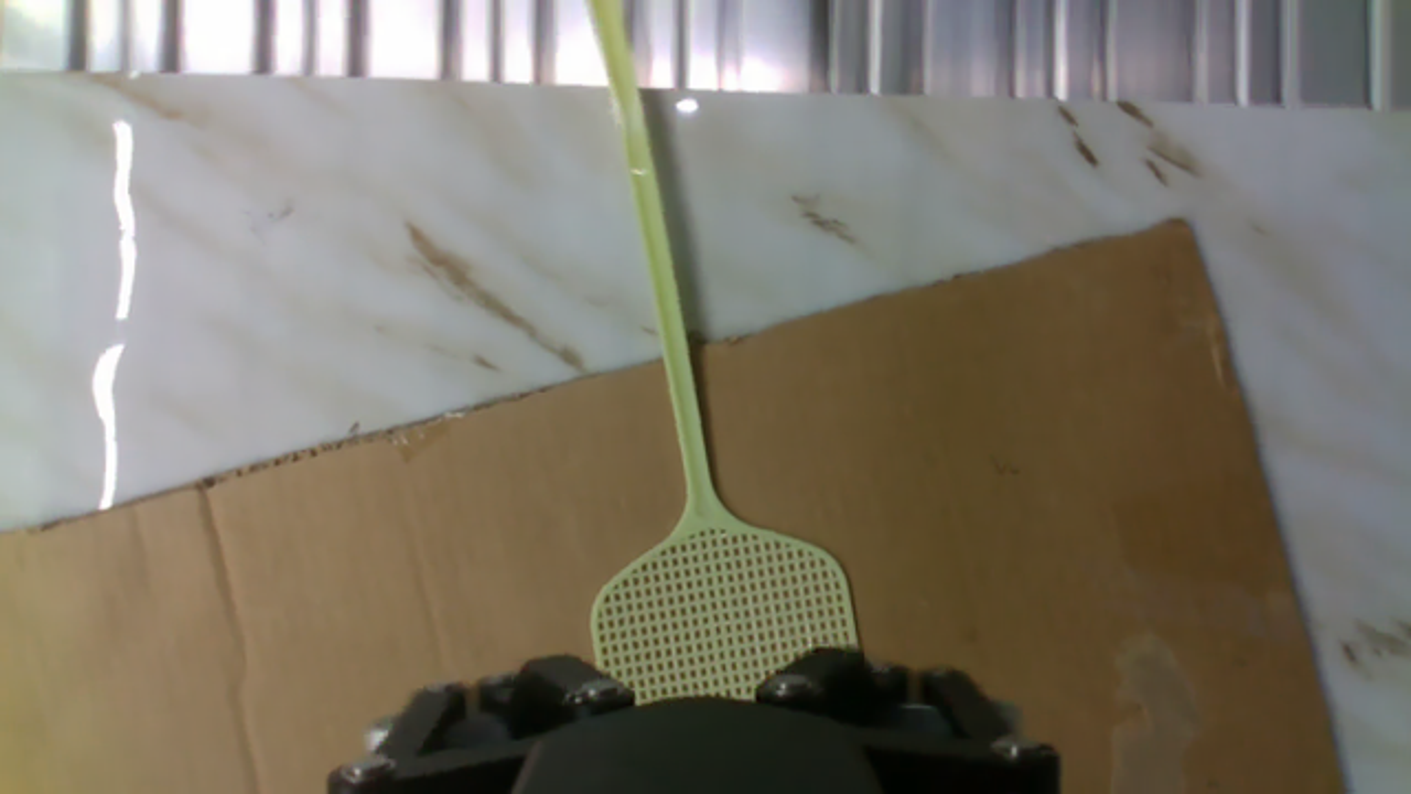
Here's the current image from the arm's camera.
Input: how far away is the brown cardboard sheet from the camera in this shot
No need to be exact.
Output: around 420 mm
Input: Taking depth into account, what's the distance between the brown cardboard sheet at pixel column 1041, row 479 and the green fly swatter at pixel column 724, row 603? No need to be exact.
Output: around 143 mm
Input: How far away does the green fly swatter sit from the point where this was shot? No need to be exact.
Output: around 419 mm
